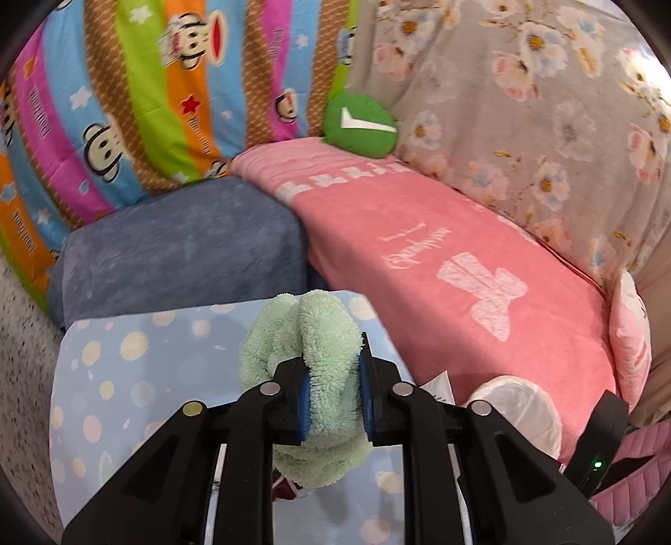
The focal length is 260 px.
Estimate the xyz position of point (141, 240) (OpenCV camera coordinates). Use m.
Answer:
(-0.517, -0.086, 0.541)

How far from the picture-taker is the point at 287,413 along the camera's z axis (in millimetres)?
72

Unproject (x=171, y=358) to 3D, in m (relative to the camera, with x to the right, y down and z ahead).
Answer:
(-0.270, 0.141, 0.344)

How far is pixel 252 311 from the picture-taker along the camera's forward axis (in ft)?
1.473

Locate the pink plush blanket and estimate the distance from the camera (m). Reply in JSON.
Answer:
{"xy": [440, 251], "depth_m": 0.619}

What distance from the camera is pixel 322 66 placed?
811 mm

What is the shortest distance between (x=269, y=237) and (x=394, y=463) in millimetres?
601

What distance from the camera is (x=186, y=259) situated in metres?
0.534

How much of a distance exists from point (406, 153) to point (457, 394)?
1.029m

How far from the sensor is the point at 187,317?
40.9cm

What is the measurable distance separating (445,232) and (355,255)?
296 millimetres

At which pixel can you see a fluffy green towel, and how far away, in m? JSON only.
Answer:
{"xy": [323, 369], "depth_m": 0.103}

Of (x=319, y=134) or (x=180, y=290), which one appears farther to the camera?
(x=319, y=134)

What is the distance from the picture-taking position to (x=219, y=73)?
55.5 centimetres

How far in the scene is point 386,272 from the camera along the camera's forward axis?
54.6 cm

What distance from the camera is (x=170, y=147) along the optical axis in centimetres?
59.6

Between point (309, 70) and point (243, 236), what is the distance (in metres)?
0.731

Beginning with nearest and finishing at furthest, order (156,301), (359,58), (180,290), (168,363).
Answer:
(168,363) < (156,301) < (180,290) < (359,58)

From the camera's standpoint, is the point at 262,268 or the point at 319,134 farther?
the point at 319,134
